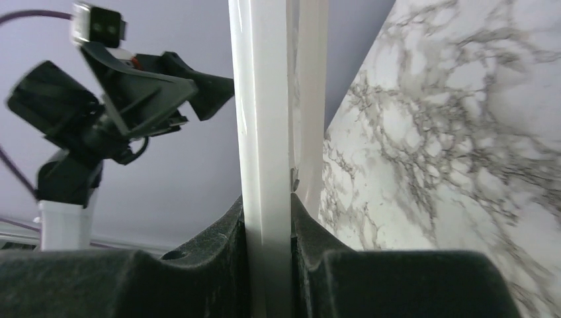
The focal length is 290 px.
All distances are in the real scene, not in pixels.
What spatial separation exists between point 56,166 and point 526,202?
20.15 inches

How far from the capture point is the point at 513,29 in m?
0.322

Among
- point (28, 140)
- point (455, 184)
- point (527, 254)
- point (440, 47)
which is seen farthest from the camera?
point (28, 140)

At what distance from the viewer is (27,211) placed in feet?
2.387

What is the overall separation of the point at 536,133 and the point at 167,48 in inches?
23.65

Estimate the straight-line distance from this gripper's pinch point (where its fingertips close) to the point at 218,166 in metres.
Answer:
0.617

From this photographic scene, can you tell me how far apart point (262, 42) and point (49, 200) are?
41.7 centimetres

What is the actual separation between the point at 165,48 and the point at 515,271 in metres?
0.643

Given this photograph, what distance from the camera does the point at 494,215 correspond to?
292mm

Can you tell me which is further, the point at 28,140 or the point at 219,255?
the point at 28,140

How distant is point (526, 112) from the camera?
28.8 centimetres

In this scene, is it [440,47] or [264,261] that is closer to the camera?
[264,261]

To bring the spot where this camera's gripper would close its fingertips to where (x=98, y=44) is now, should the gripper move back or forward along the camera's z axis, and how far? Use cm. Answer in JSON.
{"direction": "forward", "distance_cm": 13.2}

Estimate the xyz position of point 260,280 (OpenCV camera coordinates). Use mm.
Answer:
(-7, 38, 92)

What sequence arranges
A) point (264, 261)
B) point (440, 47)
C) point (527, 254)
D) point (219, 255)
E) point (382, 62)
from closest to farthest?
point (219, 255) → point (264, 261) → point (527, 254) → point (440, 47) → point (382, 62)

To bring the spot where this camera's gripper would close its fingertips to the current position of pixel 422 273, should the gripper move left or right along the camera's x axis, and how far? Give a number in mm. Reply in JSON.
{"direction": "right", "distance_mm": 21}

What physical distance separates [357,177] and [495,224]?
247 mm

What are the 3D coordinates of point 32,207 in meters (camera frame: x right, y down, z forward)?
(-0.639, 0.120, 0.725)

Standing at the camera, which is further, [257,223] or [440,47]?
[440,47]

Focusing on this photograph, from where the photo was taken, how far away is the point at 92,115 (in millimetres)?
344

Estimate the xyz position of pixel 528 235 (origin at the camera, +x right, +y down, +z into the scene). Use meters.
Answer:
(0.227, 0.069, 0.261)

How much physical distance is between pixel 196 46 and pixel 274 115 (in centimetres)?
57.8

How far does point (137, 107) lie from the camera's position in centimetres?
27.7

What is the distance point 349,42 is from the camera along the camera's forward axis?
2.073ft

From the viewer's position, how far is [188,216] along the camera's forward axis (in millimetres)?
818

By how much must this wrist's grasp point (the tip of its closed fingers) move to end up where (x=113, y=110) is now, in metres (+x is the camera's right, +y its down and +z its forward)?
(-0.157, -0.067, 0.124)

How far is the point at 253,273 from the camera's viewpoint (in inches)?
3.61
